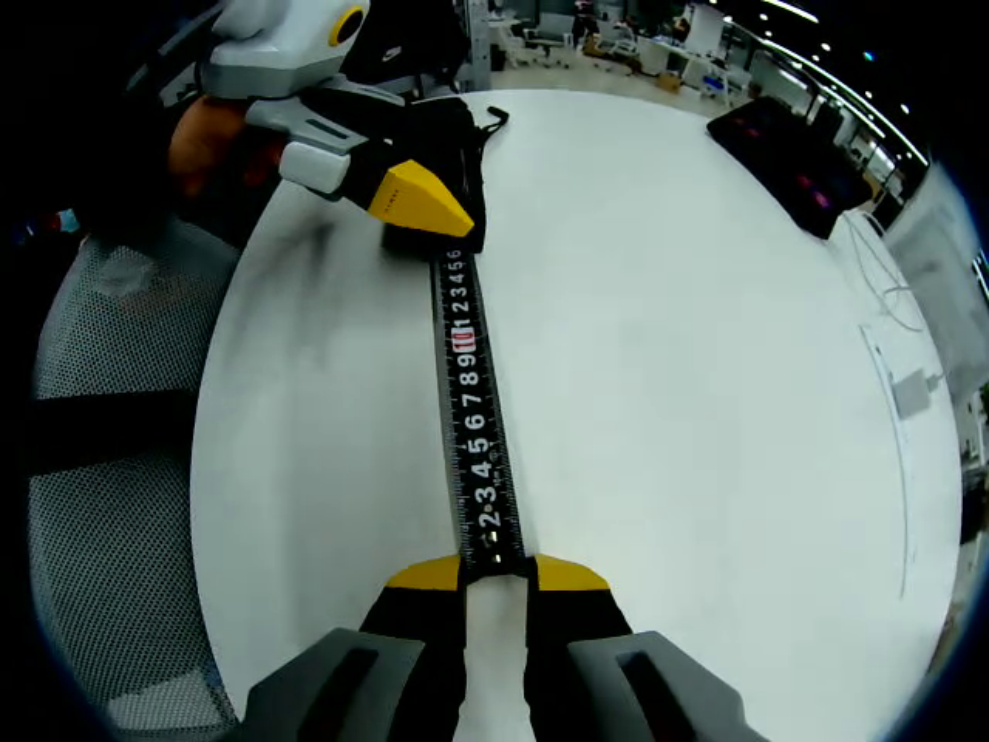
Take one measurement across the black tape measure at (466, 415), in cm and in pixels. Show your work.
True span ≈ 2.3 cm
Edges: (442, 419), (499, 410)
Span in pixels = √((499 - 442)² + (419 - 410)²) = 58 px
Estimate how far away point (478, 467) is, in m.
0.12
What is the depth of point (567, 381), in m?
0.15
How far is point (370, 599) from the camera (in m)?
0.12
